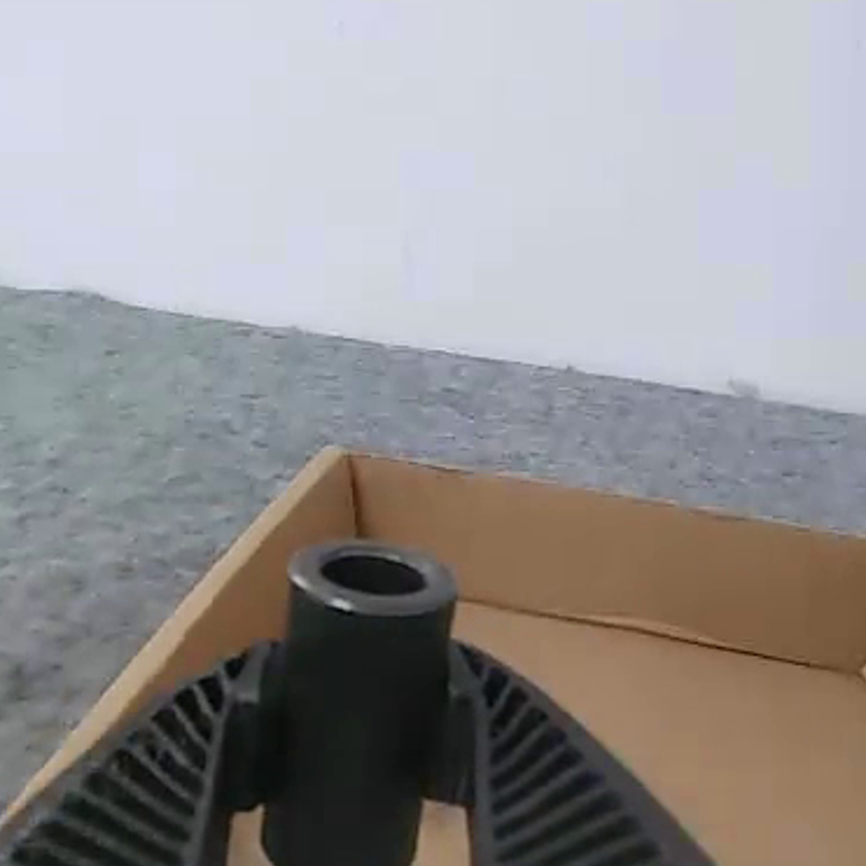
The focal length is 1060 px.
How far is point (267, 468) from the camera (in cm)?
34.1
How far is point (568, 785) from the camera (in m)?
0.094
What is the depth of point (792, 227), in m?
0.371
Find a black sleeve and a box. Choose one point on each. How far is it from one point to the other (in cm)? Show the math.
Black sleeve: pixel (353, 710), depth ~ 10.8 cm
Box: pixel (631, 517), depth ~ 26.3 cm
Offset across the image ~ 6.4 cm
Depth offset = 26.3 - 10.8 = 15.5 cm
Straight-line distance = sqrt(offset across the image**2 + depth offset**2) = sqrt(6.4**2 + 15.5**2) = 16.8 cm
